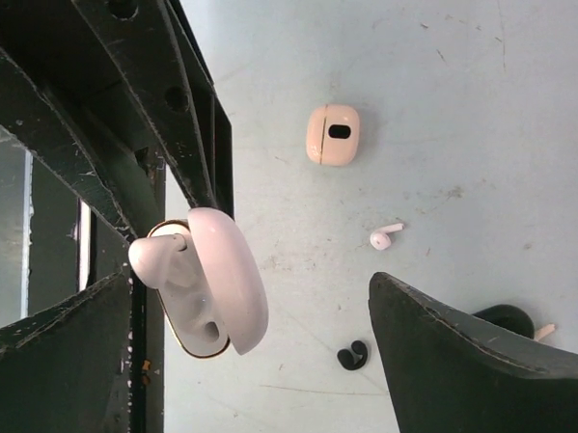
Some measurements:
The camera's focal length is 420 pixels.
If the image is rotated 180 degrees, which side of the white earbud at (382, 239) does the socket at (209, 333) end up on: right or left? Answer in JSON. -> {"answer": "right"}
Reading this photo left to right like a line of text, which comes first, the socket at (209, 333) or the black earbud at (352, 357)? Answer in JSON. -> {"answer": "the socket"}
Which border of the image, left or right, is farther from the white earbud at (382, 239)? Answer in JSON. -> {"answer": "left"}
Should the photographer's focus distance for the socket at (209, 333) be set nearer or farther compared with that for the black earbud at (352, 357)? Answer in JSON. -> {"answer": "nearer"}
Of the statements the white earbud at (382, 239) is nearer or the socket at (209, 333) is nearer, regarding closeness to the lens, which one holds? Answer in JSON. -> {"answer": "the socket is nearer"}
